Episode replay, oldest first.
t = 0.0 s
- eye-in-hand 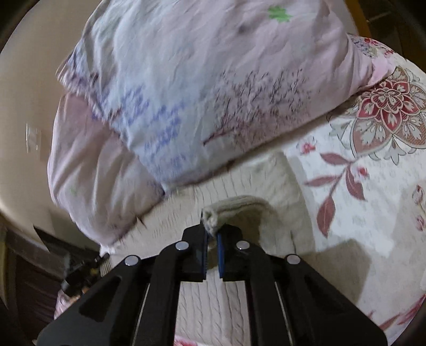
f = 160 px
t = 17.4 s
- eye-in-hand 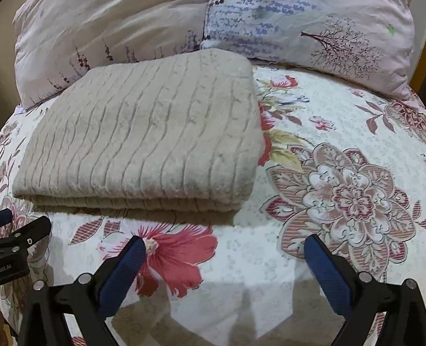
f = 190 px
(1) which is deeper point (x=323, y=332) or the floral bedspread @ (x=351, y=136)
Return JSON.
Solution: {"value": "floral bedspread @ (x=351, y=136)"}
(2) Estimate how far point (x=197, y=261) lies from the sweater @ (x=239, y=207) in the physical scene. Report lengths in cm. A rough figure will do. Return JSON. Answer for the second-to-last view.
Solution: {"value_cm": 5}
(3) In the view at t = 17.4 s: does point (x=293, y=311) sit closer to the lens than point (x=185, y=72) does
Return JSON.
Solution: {"value": true}
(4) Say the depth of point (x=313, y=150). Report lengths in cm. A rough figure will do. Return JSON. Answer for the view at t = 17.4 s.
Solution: {"value_cm": 16}
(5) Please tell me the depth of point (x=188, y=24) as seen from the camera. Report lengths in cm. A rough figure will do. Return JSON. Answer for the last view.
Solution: {"value_cm": 25}
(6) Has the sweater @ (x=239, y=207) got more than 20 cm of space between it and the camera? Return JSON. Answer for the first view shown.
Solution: {"value": false}
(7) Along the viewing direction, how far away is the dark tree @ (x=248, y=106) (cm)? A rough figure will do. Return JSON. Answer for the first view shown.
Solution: {"value_cm": 16}
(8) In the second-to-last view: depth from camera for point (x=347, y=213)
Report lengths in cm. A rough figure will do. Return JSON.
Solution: {"value_cm": 11}
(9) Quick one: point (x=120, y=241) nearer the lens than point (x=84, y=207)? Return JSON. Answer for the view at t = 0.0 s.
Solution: {"value": false}
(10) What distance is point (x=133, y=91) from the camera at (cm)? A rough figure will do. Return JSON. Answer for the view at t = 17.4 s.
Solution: {"value_cm": 15}
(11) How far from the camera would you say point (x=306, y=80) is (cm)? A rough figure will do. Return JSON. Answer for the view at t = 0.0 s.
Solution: {"value_cm": 12}
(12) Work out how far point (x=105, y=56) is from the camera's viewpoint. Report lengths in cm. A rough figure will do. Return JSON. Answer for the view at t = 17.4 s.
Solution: {"value_cm": 26}
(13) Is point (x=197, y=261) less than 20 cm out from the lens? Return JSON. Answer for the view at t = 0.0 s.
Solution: {"value": true}
